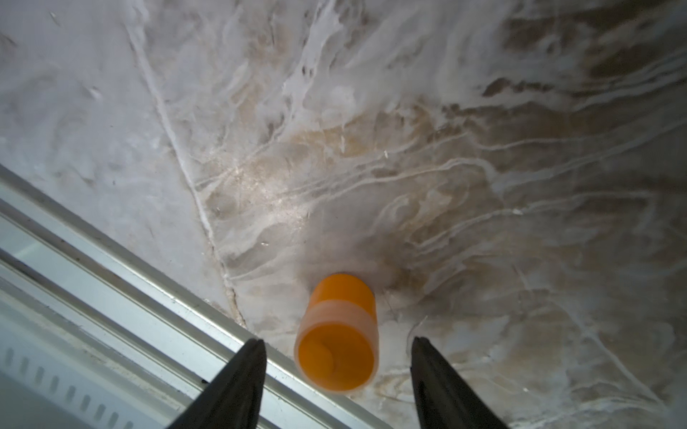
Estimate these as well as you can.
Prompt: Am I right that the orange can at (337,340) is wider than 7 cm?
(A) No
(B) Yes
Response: (A) No

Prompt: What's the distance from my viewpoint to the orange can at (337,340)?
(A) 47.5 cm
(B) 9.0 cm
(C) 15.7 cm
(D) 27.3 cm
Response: (B) 9.0 cm

